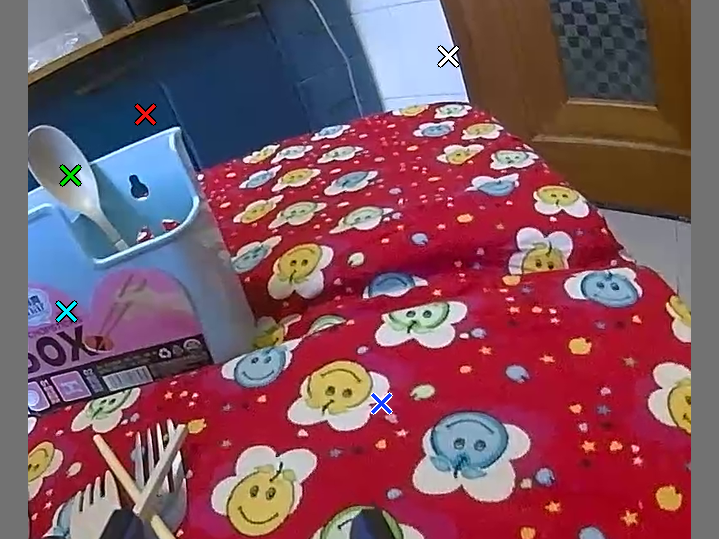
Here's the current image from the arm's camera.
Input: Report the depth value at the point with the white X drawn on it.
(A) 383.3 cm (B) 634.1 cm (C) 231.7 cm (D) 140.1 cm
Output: D
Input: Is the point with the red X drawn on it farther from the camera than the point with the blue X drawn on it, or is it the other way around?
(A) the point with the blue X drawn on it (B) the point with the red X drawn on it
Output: B
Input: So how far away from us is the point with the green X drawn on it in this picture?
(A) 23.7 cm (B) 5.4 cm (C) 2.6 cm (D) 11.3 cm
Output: A
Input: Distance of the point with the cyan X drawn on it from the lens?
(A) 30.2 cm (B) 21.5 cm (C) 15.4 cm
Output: B
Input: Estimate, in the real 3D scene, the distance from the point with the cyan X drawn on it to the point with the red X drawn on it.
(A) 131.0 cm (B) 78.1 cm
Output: B
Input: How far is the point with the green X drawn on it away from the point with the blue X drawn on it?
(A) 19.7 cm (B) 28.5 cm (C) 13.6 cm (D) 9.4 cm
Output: A
